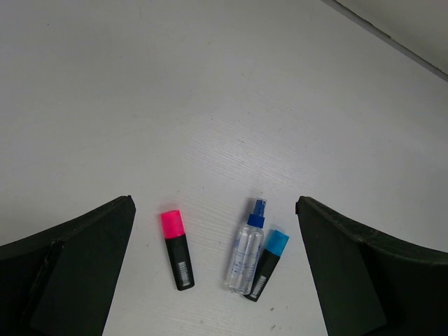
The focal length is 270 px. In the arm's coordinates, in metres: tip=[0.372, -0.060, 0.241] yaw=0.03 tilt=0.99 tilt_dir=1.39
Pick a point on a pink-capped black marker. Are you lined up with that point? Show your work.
Pink-capped black marker: at (176, 248)
Going straight down, the gripper lands at: (171, 195)
Offset right in the picture ≈ 0.006 m
Offset up in the picture ≈ -0.068 m
Picture right, in the arm's axes = (cos(yaw), sin(yaw)) = (cos(0.03), sin(0.03)) = (1.000, 0.030)
Picture up, in the arm's axes = (-sin(yaw), cos(yaw)) = (-0.030, 1.000)
Move = offset right · picture right + offset up · picture up = 0.006 · (1.000, 0.030) + (-0.068) · (-0.030, 1.000) = (0.008, -0.068) m
Target = tip + move = (0.372, -0.060) + (0.008, -0.068) = (0.380, -0.128) m
Distance to move = √(0.008² + (-0.068)²) = 0.068 m
Lined up (within 0.02 m)? 0.068 ≥ 0.02, so no
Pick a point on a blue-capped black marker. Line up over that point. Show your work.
Blue-capped black marker: at (267, 265)
Going straight down, the gripper lands at: (171, 195)
Offset right in the picture ≈ 0.135 m
Offset up in the picture ≈ -0.101 m
Picture right, in the arm's axes = (cos(yaw), sin(yaw)) = (cos(0.03), sin(0.03)) = (1.000, 0.030)
Picture up, in the arm's axes = (-sin(yaw), cos(yaw)) = (-0.030, 1.000)
Move = offset right · picture right + offset up · picture up = 0.135 · (1.000, 0.030) + (-0.101) · (-0.030, 1.000) = (0.138, -0.097) m
Target = tip + move = (0.372, -0.060) + (0.138, -0.097) = (0.510, -0.157) m
Distance to move = √(0.138² + (-0.097)²) = 0.169 m
Lined up before moving (within 0.02 m)? 0.169 ≥ 0.02, so no
